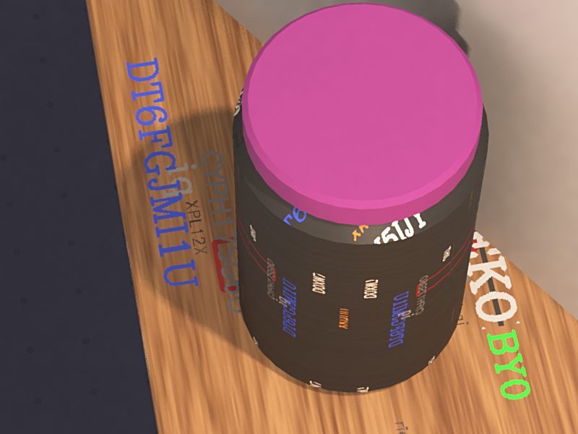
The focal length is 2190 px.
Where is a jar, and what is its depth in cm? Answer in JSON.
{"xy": [357, 194], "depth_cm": 70.7}
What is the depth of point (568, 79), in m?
0.731
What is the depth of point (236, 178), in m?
0.750
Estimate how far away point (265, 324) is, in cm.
80.9
